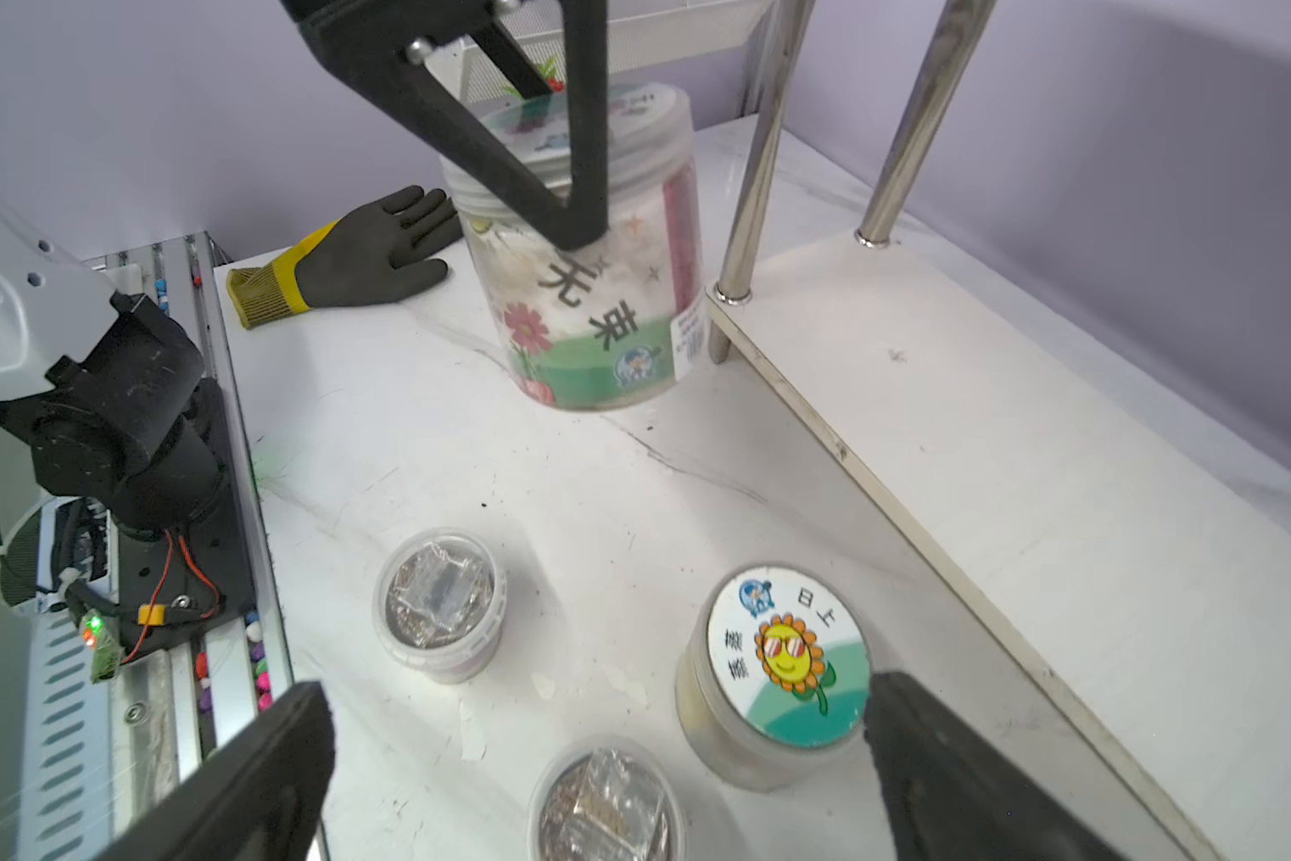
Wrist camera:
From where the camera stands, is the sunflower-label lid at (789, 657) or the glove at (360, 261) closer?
The sunflower-label lid.
